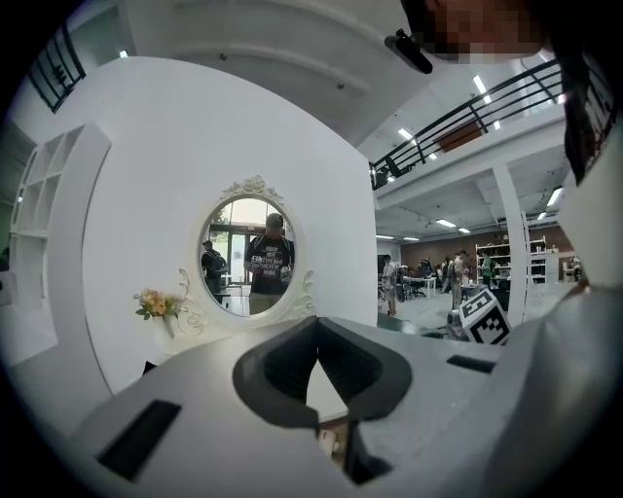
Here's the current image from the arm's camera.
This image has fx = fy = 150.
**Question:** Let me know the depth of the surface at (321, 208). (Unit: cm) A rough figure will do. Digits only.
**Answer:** 80

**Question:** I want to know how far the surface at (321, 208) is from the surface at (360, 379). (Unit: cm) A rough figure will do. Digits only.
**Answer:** 79

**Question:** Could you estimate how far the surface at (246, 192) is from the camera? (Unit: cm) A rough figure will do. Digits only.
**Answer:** 63

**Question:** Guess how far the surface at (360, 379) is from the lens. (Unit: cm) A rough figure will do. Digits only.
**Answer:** 6

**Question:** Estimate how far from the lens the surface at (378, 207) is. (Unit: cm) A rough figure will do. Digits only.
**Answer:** 312

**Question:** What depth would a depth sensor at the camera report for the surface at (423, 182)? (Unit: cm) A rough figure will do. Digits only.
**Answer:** 222

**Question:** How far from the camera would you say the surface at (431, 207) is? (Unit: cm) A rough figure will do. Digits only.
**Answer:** 302

